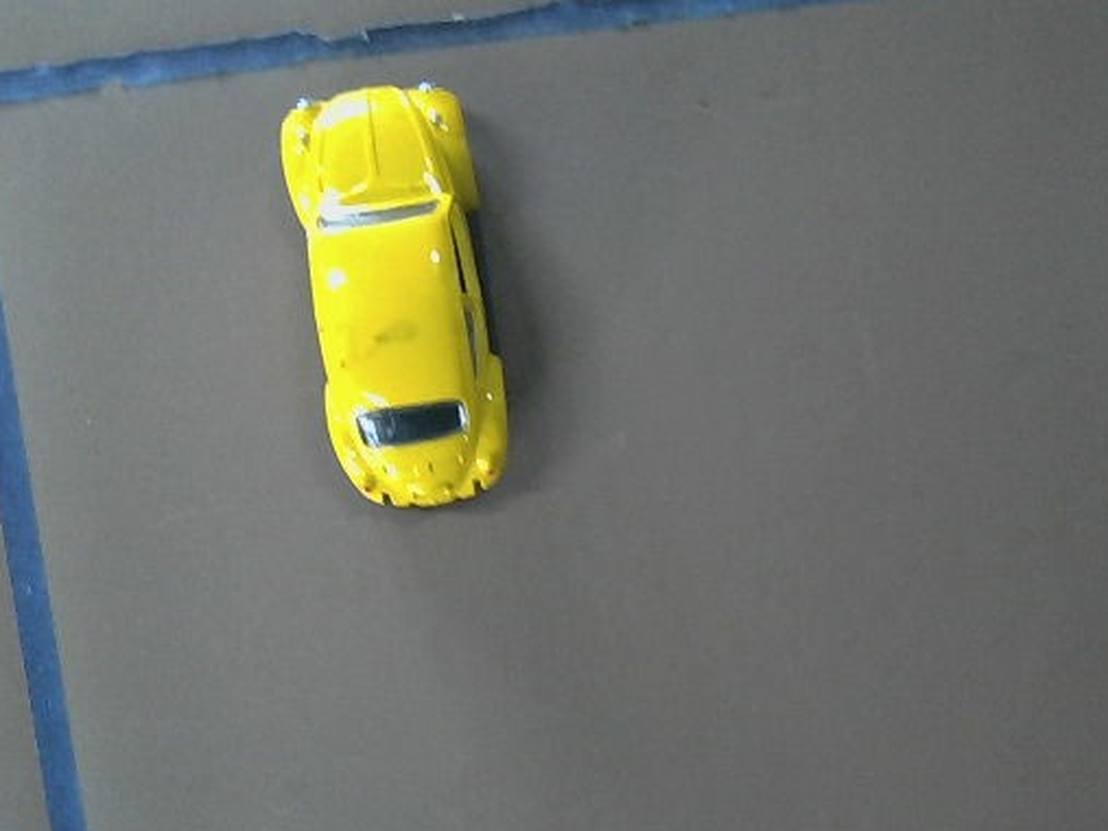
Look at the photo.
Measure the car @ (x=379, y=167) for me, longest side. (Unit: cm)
10.8

